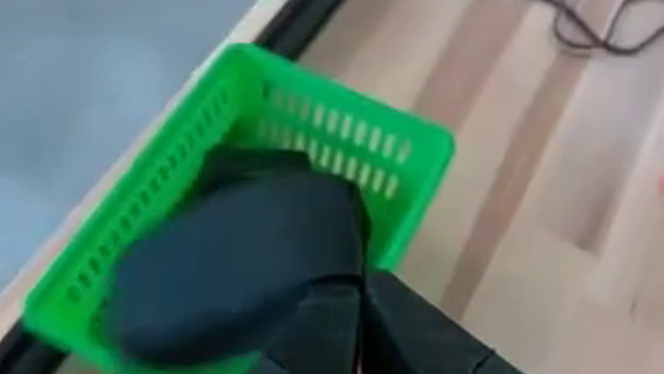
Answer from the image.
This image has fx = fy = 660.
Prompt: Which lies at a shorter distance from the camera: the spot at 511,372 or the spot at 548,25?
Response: The spot at 511,372

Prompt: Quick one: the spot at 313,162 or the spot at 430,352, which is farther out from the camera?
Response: The spot at 313,162

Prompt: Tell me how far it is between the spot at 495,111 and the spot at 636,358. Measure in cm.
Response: 14.3 cm

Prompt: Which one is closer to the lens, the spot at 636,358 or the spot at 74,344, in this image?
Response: The spot at 74,344

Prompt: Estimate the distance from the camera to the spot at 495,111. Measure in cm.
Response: 36.7 cm

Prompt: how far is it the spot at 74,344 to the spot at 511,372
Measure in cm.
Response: 19.8 cm

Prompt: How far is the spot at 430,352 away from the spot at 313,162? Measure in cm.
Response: 25.5 cm

